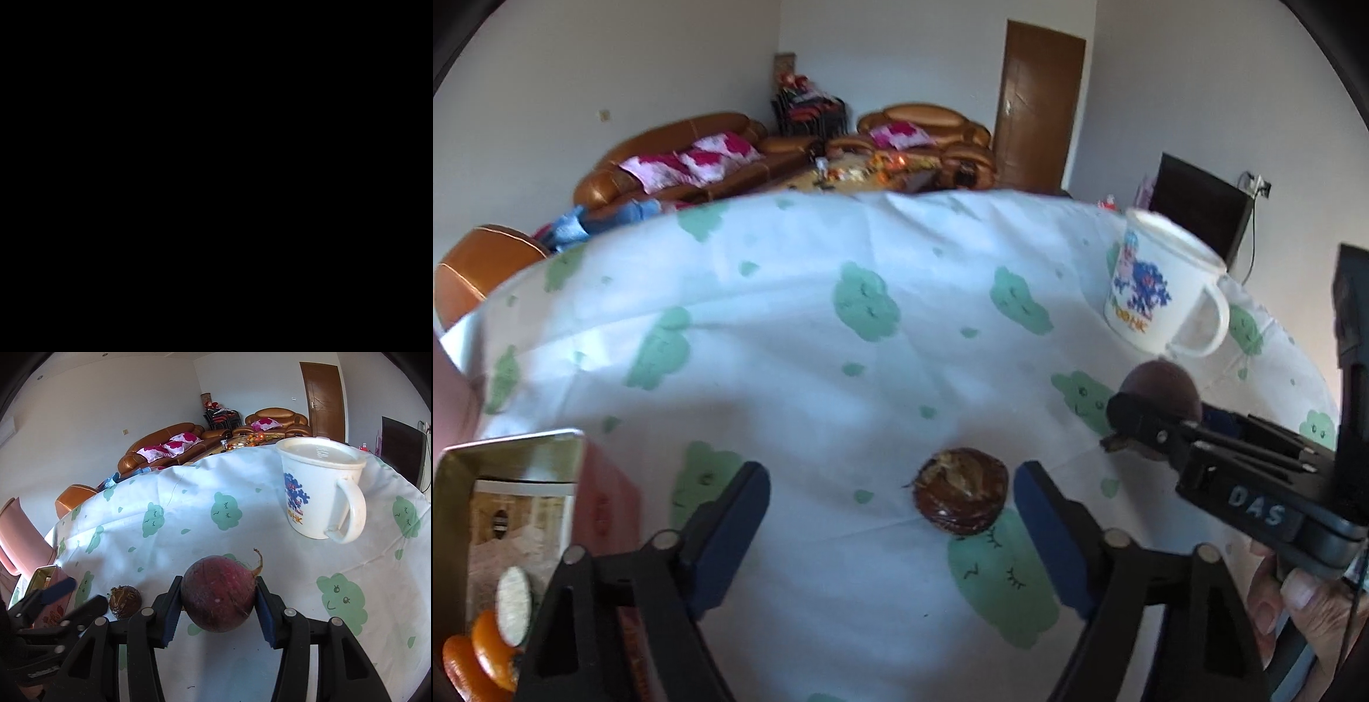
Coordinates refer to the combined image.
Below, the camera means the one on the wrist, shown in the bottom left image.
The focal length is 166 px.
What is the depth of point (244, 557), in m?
0.170
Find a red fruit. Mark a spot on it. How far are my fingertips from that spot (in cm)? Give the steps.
Where the fingertips would meet: pixel (218, 583), depth ≈ 12.9 cm
Red fruit: pixel (218, 594), depth ≈ 8.9 cm
Ahead = object depth − fingertip depth = 8.9 − 12.9 = -4.0 cm
Right of the fingertips ≈ -0.1 cm
Down from the fingertips ≈ -0.5 cm
Total distance = √(ahead² + right² + down²) = √((-4.0)² + (-0.1)² + (-0.5)²) = 4.0 cm
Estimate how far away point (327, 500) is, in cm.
12.2
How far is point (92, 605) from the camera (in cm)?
9.8
